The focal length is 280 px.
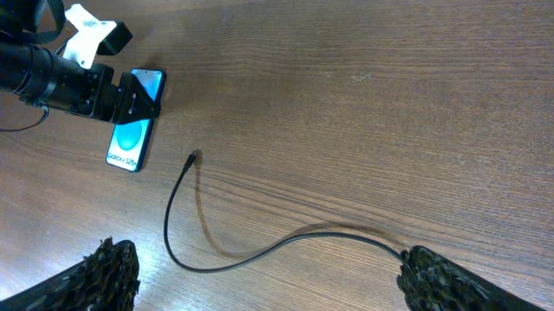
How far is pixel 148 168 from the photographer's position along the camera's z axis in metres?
0.415

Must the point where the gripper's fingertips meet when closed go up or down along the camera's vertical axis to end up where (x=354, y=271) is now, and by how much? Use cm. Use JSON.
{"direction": "down", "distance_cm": 8.4}

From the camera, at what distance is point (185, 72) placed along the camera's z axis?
1.369ft

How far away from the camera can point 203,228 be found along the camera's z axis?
0.360 m

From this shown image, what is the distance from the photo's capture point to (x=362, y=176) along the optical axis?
0.965 ft

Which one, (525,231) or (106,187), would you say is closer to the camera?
(525,231)

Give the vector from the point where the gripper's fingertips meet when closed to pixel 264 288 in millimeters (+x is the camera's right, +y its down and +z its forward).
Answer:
(-11, 116, 222)

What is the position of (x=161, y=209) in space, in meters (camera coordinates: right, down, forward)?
(-0.158, 0.077, 0.392)

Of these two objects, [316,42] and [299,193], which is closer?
[299,193]

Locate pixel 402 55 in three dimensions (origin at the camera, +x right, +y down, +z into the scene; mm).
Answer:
(137, -106, 299)

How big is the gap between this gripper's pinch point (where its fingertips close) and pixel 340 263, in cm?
21.9

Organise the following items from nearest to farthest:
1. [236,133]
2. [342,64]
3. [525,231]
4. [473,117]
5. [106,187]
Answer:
[525,231]
[473,117]
[342,64]
[236,133]
[106,187]

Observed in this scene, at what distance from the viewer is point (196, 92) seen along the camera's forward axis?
402 millimetres

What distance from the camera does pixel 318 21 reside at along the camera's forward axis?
34.5cm

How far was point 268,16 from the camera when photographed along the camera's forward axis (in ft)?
1.230

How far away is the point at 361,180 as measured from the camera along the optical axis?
0.964 ft

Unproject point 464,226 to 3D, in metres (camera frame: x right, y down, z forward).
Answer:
(0.172, 0.066, 0.252)

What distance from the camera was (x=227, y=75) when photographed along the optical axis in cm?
38.6

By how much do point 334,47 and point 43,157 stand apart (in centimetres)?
55.7

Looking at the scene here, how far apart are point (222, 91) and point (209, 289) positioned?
0.844 ft

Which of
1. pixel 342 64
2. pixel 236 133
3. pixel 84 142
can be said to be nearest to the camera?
pixel 342 64

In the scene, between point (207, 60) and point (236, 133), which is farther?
point (207, 60)

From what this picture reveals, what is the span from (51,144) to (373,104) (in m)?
0.570

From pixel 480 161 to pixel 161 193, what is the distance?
380mm

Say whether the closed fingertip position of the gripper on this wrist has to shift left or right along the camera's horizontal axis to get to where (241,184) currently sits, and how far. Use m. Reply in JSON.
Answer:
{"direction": "left", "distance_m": 0.040}

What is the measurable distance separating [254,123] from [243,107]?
29 mm

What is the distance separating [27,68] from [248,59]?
238 mm
